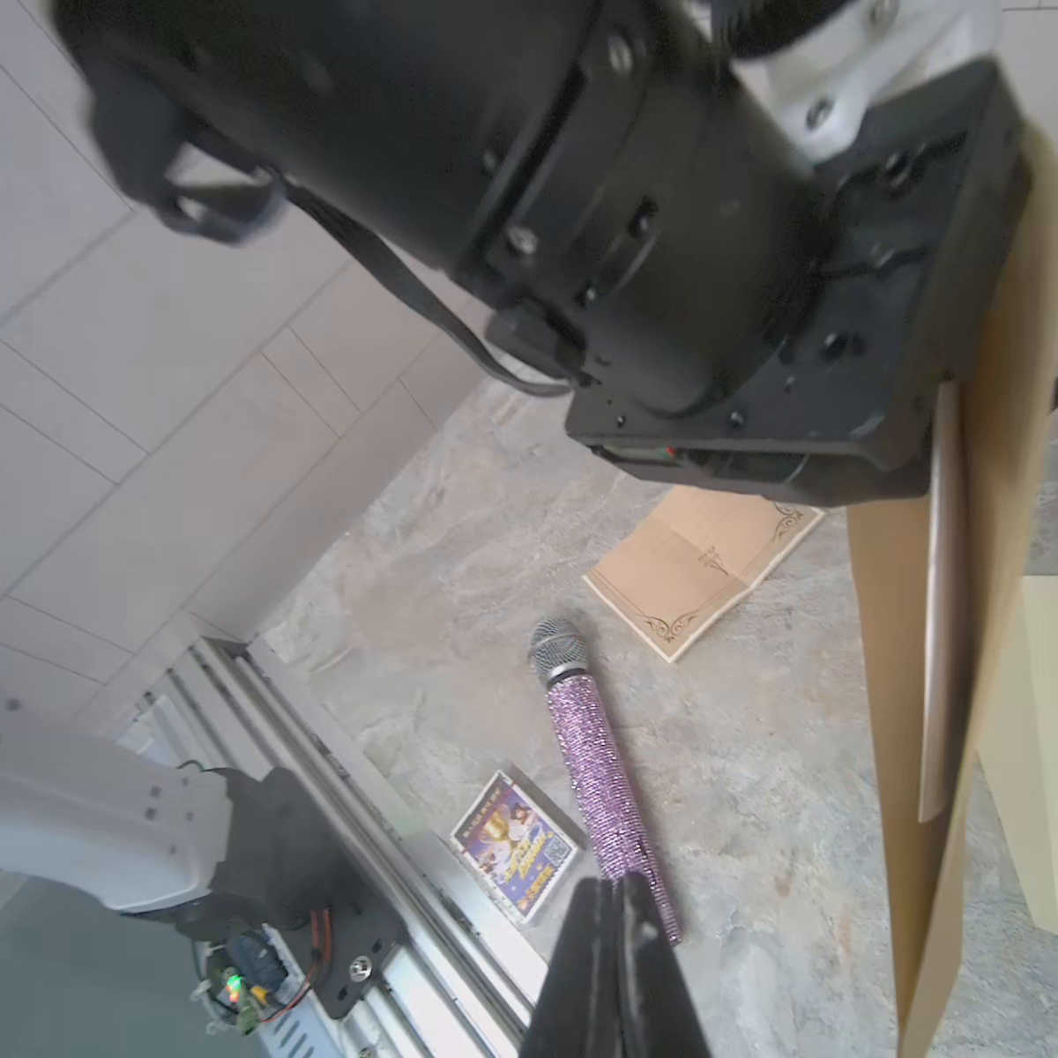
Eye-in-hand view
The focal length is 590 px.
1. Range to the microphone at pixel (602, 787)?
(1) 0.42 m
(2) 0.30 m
(1) 0.42 m
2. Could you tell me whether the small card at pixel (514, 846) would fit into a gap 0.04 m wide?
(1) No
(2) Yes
(1) No
